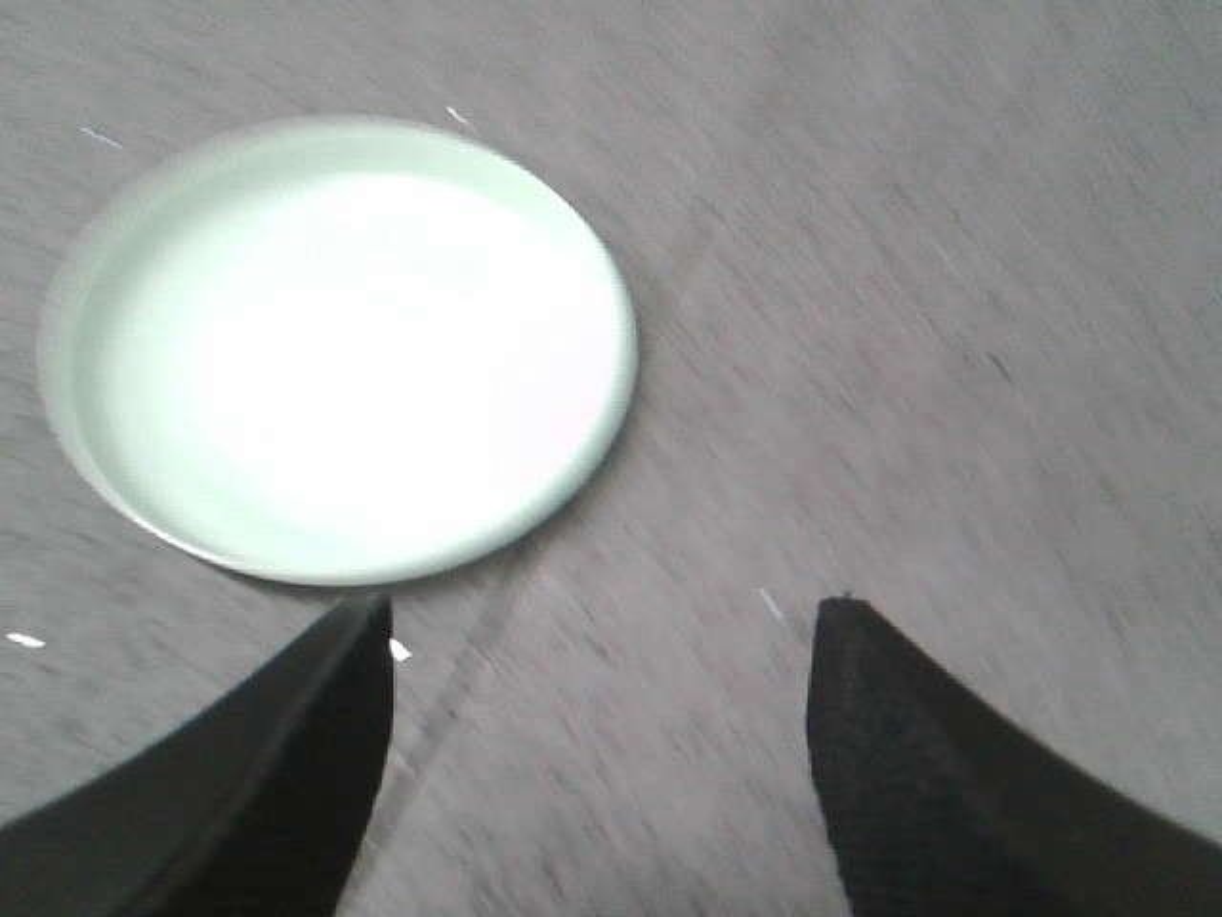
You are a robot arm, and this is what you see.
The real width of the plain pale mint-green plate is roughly 8 inches.
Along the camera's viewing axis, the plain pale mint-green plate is 13 inches out.
